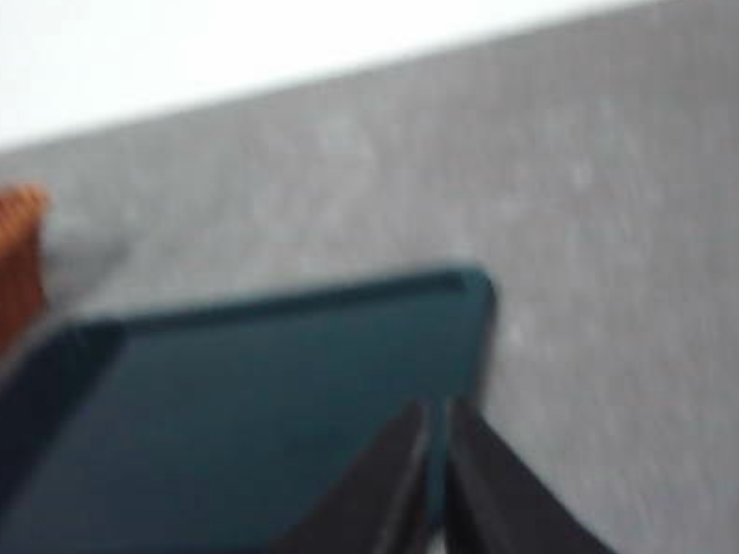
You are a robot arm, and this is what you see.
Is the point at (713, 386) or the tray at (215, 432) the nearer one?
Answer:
The point at (713, 386)
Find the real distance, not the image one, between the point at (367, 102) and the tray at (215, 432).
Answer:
About 0.357 m
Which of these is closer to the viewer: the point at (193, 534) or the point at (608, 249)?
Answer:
The point at (193, 534)
